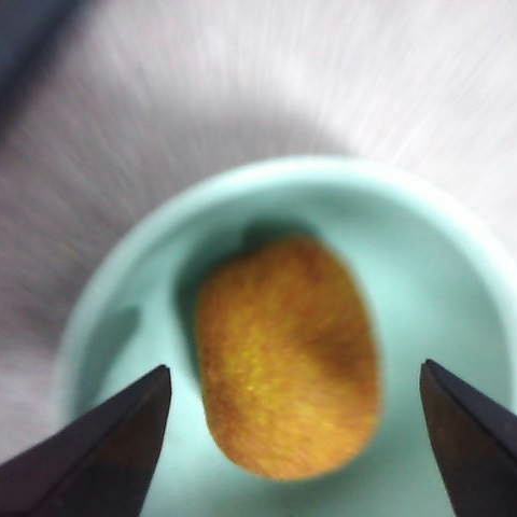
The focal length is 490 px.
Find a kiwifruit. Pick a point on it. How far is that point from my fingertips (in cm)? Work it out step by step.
Where the fingertips would meet: at (301, 376), depth ≈ 12.3 cm
Kiwifruit: at (288, 359), depth ≈ 12.9 cm
Ahead = object depth - fingertip depth = 12.9 - 12.3 = 0.6 cm
Right of the fingertips ≈ -0.4 cm
Down from the fingertips ≈ -0.3 cm
Total distance = √(ahead² + right² + down²) = √(0.6² + (-0.4)² + (-0.3)²) = 0.8 cm
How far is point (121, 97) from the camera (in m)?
0.16
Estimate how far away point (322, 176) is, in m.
0.13
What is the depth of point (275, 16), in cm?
16.5
